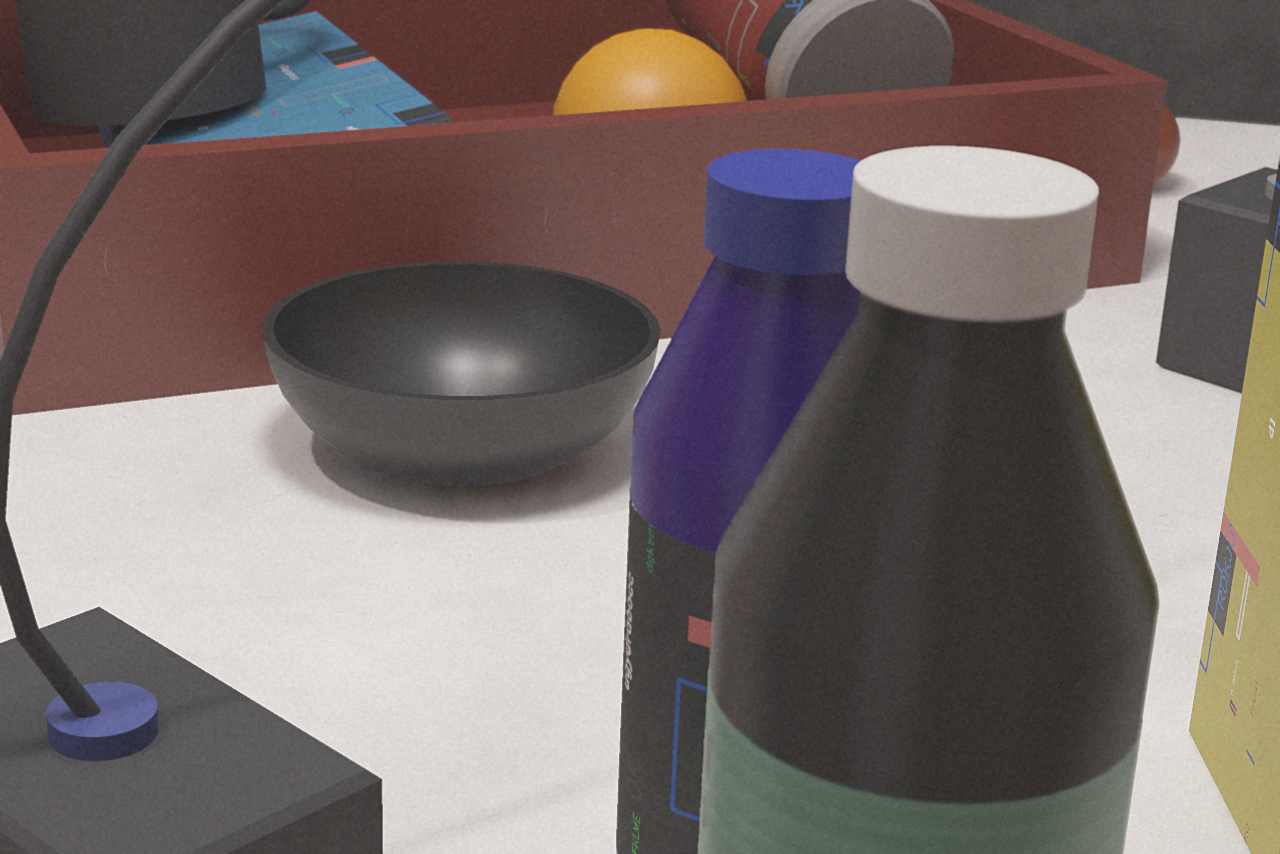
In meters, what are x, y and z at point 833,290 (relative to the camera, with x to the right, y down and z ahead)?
(0.032, -0.023, 0.364)

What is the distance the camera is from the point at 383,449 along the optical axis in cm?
57.4

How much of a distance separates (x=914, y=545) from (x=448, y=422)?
31.0 cm

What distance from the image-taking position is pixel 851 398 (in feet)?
0.89

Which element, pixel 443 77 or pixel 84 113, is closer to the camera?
pixel 84 113

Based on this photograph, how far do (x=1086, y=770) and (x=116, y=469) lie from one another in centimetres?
38.9

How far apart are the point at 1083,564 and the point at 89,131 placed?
2.334 feet

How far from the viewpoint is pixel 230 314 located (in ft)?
2.14

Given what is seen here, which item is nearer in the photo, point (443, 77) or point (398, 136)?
point (398, 136)

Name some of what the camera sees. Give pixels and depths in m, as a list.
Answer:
- bottle (937,550): 0.263 m

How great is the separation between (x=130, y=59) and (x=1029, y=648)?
0.54 meters

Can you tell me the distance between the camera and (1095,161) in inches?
29.89

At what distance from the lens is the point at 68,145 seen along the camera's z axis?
88.9 cm

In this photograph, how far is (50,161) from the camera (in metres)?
0.62

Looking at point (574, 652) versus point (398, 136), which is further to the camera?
point (398, 136)

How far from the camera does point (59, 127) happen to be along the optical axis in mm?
899

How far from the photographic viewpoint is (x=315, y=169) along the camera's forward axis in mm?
646

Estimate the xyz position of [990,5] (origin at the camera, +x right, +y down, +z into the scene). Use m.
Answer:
(0.183, -0.220, 1.133)
